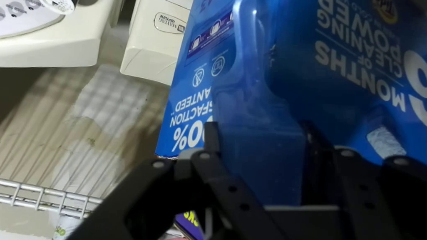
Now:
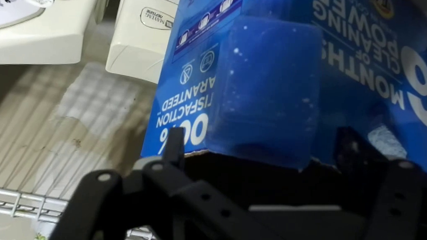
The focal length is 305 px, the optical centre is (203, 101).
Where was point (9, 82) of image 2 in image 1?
[27, 83]
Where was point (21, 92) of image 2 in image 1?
[38, 93]
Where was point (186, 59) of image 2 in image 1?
[198, 63]
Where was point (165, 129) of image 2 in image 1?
[178, 129]
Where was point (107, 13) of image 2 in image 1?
[121, 17]
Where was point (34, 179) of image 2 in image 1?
[51, 177]
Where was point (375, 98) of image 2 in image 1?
[376, 101]
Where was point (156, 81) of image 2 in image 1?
[169, 83]
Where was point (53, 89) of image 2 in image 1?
[69, 90]
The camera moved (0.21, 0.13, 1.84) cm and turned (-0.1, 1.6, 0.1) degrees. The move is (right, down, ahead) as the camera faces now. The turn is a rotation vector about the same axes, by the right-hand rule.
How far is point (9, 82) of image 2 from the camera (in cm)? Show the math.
Same point in image 1: (27, 83)
Lens distortion: small
With the camera's turn undone = (27, 83) rotated by (0.1, -1.6, -0.1) degrees = (15, 82)
Parallax in x = 15 − 9 = 6 px, too small to triangulate
Depth ≈ 65.6 cm
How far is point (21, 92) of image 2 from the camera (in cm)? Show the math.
Same point in image 1: (38, 93)
Lens distortion: small
With the camera's turn undone = (38, 93) rotated by (0.1, -1.6, -0.1) degrees = (27, 93)
Parallax in x = 27 − 21 = 6 px, too small to triangulate
Depth ≈ 65.6 cm
